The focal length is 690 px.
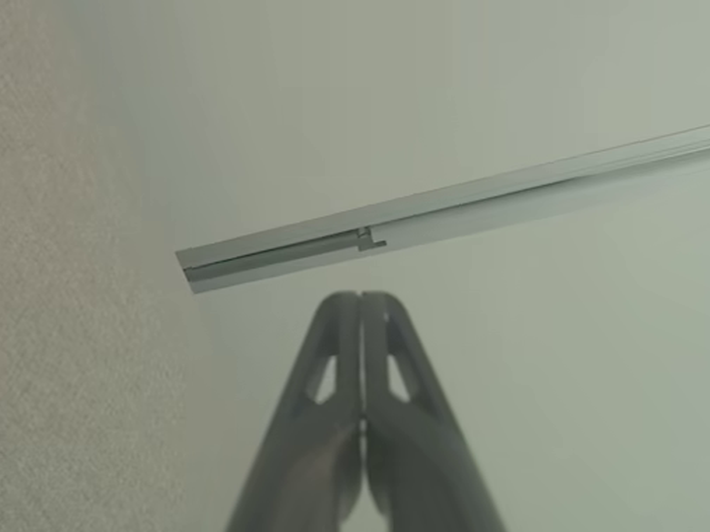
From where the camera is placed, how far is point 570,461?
1.036 m

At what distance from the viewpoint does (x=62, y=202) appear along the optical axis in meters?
0.313

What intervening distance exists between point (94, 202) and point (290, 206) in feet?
1.488

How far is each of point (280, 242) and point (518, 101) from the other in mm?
317

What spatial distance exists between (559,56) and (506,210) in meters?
0.187

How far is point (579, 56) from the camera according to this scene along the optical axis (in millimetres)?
715

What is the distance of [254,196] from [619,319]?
504 mm

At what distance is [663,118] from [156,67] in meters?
0.551

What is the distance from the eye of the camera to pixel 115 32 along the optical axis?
0.674 m

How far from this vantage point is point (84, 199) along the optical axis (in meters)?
0.335

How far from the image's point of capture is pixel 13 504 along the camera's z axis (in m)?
0.233

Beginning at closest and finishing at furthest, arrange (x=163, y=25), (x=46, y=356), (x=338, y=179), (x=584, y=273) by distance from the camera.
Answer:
(x=46, y=356), (x=163, y=25), (x=338, y=179), (x=584, y=273)

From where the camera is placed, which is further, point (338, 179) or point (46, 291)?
point (338, 179)

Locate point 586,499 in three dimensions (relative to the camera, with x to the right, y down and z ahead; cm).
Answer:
(37.0, 37.4, 108.1)

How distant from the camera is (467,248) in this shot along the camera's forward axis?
2.758 feet

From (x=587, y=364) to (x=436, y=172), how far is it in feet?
1.215

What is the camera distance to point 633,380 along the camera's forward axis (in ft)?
3.134

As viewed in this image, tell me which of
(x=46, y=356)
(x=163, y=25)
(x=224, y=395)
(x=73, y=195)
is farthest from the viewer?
(x=163, y=25)

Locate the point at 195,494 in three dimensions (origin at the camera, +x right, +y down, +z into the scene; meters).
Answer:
(-0.086, 0.125, 0.374)

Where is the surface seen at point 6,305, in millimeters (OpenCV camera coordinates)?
(-128, 15, 253)

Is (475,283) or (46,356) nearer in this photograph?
(46,356)

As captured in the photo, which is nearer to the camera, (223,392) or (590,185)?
(223,392)

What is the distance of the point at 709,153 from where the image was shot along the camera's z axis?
777 mm
